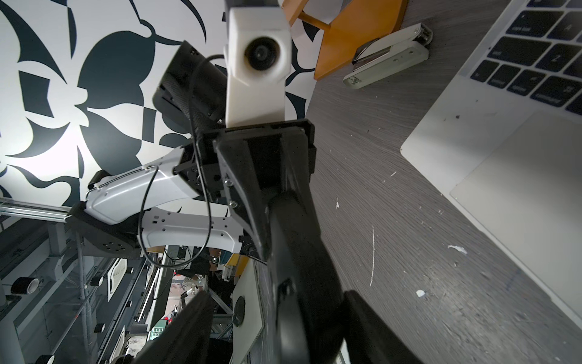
Prompt: From the end effector's own viewpoint, up or down to point at the laptop at 494,144?
(a) up
(b) down
Response: a

Prompt: State the lateral offset of the laptop at 494,144 with respect to the gripper tips.
(a) 19.2 cm to the left
(b) 19.2 cm to the right
Response: b

Prompt: How far to go forward till I'm level with the laptop at 494,144?
(a) 40.6 cm
(b) 21.9 cm
(c) 11.8 cm
(d) 75.2 cm
Response: c

